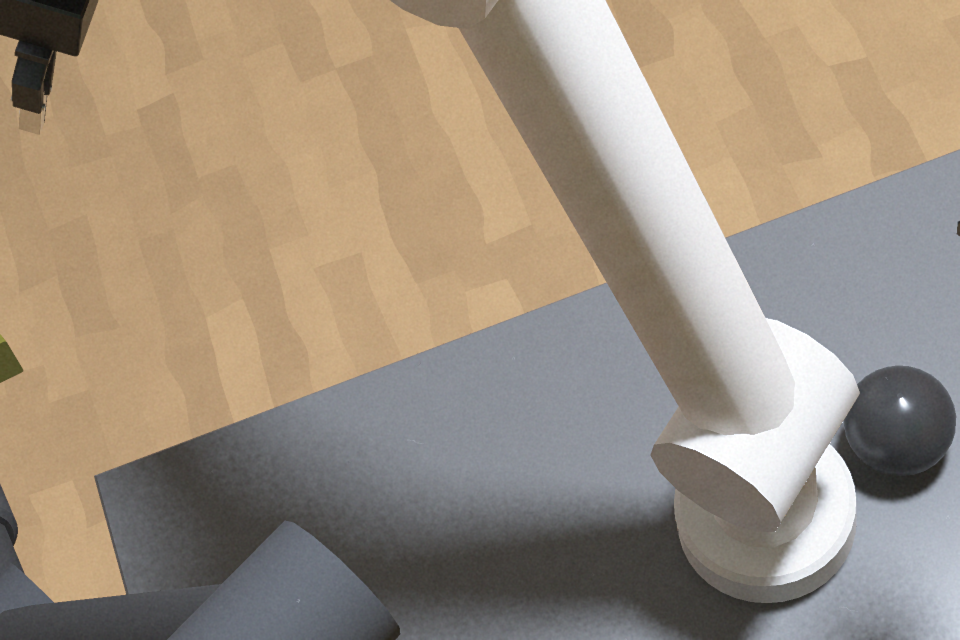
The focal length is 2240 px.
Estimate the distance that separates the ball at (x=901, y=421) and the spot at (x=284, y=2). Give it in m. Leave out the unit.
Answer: 1.59
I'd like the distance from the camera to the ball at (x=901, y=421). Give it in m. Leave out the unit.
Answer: 1.32
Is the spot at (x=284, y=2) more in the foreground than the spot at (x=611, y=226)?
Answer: No
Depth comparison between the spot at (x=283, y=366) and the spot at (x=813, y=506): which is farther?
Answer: spot at (x=283, y=366)
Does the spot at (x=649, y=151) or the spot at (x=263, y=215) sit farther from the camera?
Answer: spot at (x=263, y=215)
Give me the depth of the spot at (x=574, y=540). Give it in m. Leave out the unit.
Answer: 1.38
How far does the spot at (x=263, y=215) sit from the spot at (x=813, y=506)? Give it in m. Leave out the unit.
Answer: 1.39
